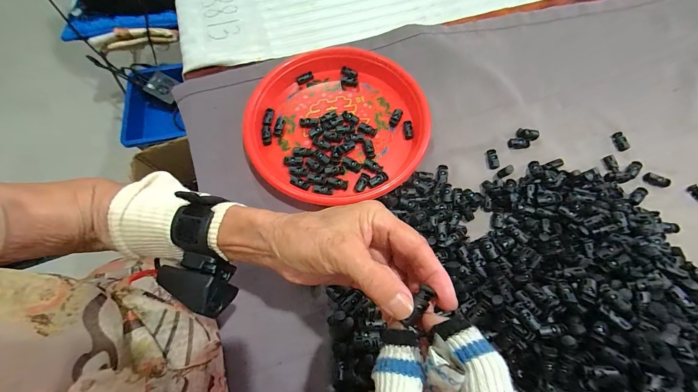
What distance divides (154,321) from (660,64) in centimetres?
81.3

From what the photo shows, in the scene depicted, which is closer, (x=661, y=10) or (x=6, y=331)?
(x=6, y=331)

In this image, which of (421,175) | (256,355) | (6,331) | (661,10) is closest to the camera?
(6,331)

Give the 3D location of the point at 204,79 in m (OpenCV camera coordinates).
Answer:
(-0.235, -0.189, 0.476)

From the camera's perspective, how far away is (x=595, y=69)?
479 millimetres

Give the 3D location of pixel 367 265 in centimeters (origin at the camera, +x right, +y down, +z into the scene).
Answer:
(1.1, 4.1, 17.4)

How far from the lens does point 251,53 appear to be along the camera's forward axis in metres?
0.498

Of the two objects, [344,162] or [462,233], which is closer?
[462,233]

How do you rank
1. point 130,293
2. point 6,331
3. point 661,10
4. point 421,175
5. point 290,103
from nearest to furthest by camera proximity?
point 6,331 → point 130,293 → point 421,175 → point 290,103 → point 661,10

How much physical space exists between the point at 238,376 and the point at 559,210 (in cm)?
42.3

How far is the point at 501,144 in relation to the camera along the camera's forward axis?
422mm

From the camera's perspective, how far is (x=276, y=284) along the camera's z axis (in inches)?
14.13

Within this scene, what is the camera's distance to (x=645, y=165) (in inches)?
15.96

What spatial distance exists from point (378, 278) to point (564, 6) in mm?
637

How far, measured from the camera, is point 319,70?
0.472 m

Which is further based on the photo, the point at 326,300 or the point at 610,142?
the point at 610,142

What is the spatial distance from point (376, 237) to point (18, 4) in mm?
1950

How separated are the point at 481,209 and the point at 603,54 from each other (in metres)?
0.374

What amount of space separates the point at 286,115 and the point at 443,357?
391mm

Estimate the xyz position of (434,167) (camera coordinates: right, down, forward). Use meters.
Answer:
(0.119, -0.040, 0.407)

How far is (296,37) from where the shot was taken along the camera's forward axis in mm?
515

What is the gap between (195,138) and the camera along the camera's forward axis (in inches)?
18.30

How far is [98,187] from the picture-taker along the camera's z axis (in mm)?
267
